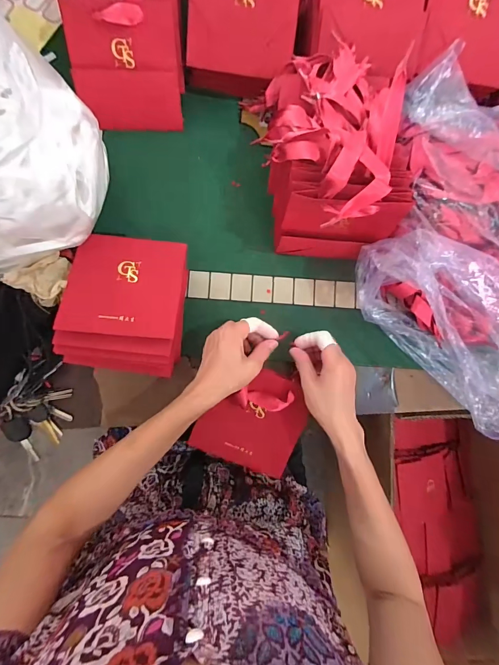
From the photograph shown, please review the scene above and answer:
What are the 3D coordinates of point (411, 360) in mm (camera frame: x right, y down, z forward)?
(237, 40, 490)

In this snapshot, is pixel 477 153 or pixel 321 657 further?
pixel 477 153

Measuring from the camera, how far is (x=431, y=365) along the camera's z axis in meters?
0.48

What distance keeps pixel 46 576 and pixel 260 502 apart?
0.937 ft

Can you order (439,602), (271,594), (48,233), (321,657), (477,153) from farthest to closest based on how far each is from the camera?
(439,602) > (477,153) > (48,233) > (271,594) > (321,657)

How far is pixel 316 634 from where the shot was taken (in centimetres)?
27.9

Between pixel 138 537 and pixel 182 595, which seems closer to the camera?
pixel 182 595

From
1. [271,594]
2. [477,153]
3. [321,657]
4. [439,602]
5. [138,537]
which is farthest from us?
[439,602]

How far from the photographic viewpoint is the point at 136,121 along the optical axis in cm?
49.2

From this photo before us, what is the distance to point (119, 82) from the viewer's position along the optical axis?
1.515 feet

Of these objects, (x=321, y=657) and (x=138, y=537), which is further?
(x=138, y=537)

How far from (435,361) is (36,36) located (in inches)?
29.57

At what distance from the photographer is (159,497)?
486 mm

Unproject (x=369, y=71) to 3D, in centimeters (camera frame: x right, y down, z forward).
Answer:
(15.9, -34.6, 44.3)

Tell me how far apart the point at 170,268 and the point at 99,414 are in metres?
0.23

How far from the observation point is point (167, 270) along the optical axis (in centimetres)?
43.8

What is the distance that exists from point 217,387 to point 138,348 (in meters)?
0.11

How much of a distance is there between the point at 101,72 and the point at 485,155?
1.708ft

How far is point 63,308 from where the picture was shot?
15.96 inches

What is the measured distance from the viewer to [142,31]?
16.96 inches

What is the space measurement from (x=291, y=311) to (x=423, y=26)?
1.362 feet

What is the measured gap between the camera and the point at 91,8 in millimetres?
411

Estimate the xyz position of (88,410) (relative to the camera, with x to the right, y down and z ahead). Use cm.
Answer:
(-22.6, 10.9, 47.0)
